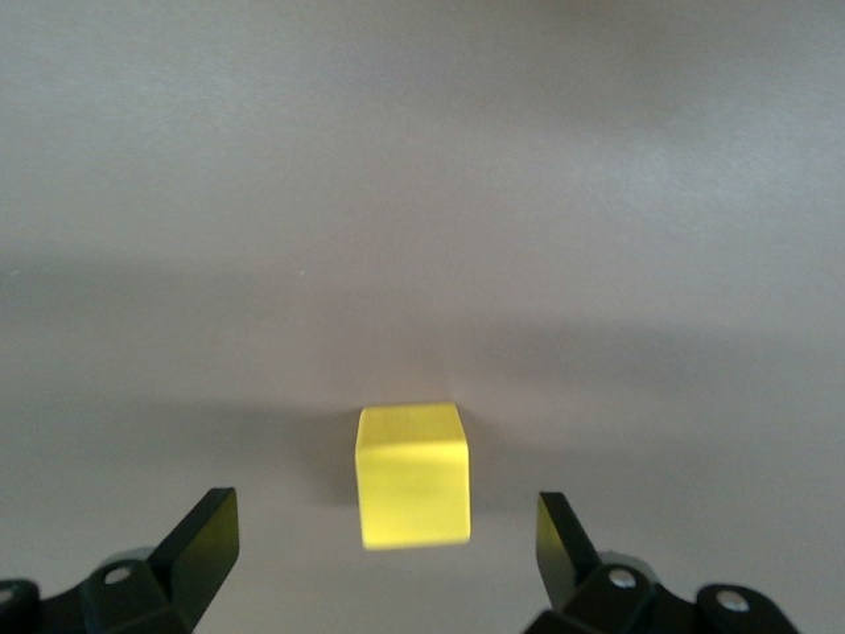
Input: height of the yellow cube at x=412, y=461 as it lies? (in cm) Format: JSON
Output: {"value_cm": 4.4}
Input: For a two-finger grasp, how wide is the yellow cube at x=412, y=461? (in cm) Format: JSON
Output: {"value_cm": 4.9}
